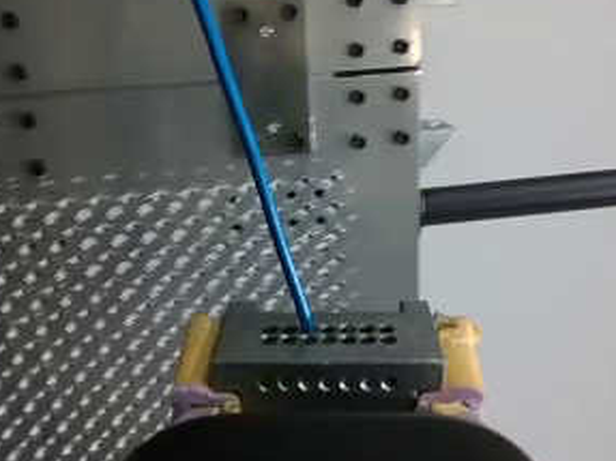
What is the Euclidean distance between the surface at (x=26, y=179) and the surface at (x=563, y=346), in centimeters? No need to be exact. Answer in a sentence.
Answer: A straight line from the surface at (x=26, y=179) to the surface at (x=563, y=346) would be 44 cm long.
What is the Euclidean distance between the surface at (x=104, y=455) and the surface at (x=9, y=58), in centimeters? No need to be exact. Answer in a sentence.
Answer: A straight line from the surface at (x=104, y=455) to the surface at (x=9, y=58) would be 29 cm long.
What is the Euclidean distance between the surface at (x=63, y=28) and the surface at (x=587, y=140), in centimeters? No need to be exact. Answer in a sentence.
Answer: A straight line from the surface at (x=63, y=28) to the surface at (x=587, y=140) would be 39 cm long.
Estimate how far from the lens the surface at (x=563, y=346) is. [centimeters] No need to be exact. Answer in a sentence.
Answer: The depth of the surface at (x=563, y=346) is 55 cm.
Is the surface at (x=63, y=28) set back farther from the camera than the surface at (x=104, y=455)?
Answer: nope
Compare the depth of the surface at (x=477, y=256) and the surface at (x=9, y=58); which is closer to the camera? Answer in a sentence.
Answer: From the camera's viewpoint, the closer of the surface at (x=477, y=256) and the surface at (x=9, y=58) is the surface at (x=9, y=58).
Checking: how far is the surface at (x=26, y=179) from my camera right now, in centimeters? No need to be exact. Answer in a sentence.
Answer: The camera is separated from the surface at (x=26, y=179) by 43 cm.
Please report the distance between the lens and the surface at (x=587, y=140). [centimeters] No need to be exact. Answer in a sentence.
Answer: Judging by eye, the surface at (x=587, y=140) is 51 cm from the camera.
